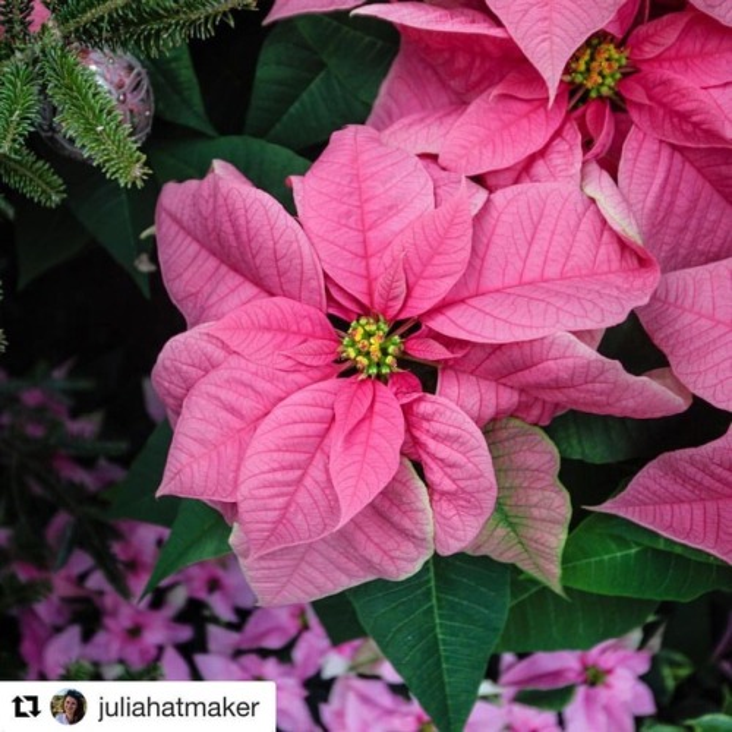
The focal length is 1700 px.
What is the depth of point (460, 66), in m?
0.85
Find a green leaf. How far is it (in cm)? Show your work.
Position in the image: (526, 502)
Endpoints: (517, 420), (536, 577)
Span in the image = √((536 − 517)² + (577 − 420)²) = 158 px
Physical span ≈ 7.8 cm
Distance from the camera = focal length × physical span ÷ span in the image = 1700 × 7.8 ÷ 158 = 83.9 cm
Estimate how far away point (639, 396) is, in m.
0.81
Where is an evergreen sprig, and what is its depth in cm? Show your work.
Position in the image: (90, 114)
Endpoints: (43, 34), (136, 185)
Span in the image = √((136 − 43)² + (185 − 34)²) = 177 px
Physical span ≈ 8.4 cm
Distance from the camera = focal length × physical span ÷ span in the image = 1700 × 8.4 ÷ 177 = 80.7 cm
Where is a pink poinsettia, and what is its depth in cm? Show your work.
Position in the image: (363, 352)
Endpoints: (192, 497), (561, 185)
Span in the image = √((561 − 192)² + (497 − 185)²) = 483 px
Physical span ≈ 23.2 cm
Distance from the camera = focal length × physical span ÷ span in the image = 1700 × 23.2 ÷ 483 = 81.7 cm
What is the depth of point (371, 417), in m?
0.81
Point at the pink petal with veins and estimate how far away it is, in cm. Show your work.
Position in the image: (542, 268)
Endpoints: (422, 318), (641, 248)
Span in the image = √((641 − 422)² + (318 − 248)²) = 230 px
Physical span ≈ 11.0 cm
Distance from the camera = focal length × physical span ÷ span in the image = 1700 × 11.0 ÷ 230 = 81.3 cm
